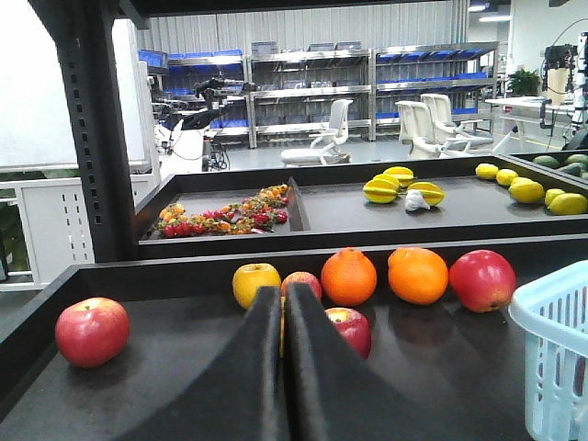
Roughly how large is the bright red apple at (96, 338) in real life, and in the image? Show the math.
Physical size: about 8.6 cm
Edges: (78, 302), (107, 360)
Size in pixels = sqrt((107 - 78)^2 + (360 - 302)^2) = 65 px
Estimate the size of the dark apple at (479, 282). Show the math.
Physical size: about 9.0 cm
Edges: (458, 295), (510, 265)
Size in pixels = sqrt((510 - 458)^2 + (295 - 265)^2) = 60 px
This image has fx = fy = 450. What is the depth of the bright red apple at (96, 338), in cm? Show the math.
Distance = focal length * physical size / size in pixels = 450 * 8.6 / 65 = 59.5 cm
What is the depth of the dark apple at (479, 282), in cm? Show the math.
Distance = focal length * physical size / size in pixels = 450 * 9.0 / 60 = 67.5 cm
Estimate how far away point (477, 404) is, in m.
0.516
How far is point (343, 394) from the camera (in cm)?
7.0
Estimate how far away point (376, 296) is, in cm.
78.3
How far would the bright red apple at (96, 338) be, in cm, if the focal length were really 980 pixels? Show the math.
Distance = focal length * physical size / size in pixels = 980 * 8.6 / 65 = 129.7 cm
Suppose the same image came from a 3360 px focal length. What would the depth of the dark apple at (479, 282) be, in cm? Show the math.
Distance = focal length * physical size / size in pixels = 3360 * 9.0 / 60 = 504.0 cm
